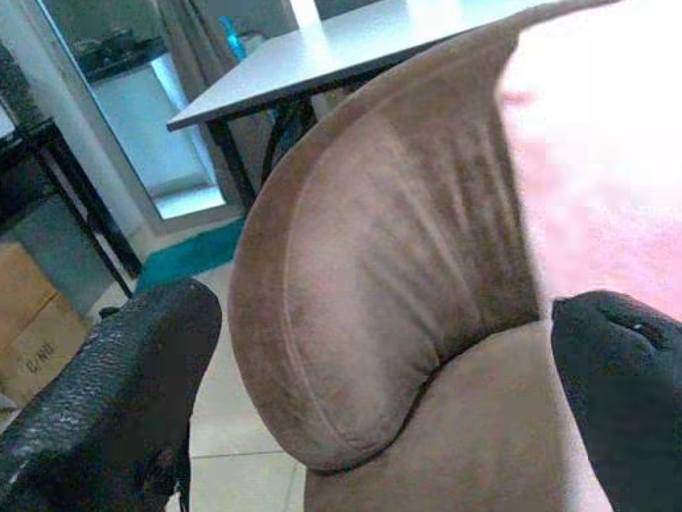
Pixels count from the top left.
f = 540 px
**Question:** Looking at this photo, is the spot at (640,474) or the spot at (464,68) farther from where the picture was taken?
**Answer:** The spot at (464,68).

**Question:** Looking at this photo, is the spot at (457,326) or the spot at (459,500) farther from where the picture was taken?
**Answer:** The spot at (457,326).

**Question:** Looking at this photo, is the spot at (420,200) or the spot at (135,339) farther from where the picture was taken?
**Answer:** The spot at (420,200).

**Question:** camera to the spot at (407,375) distance pls
(Unit: centimeters) Roughly is fine. Don't use digits.
**Answer:** Sixty-six centimetres.

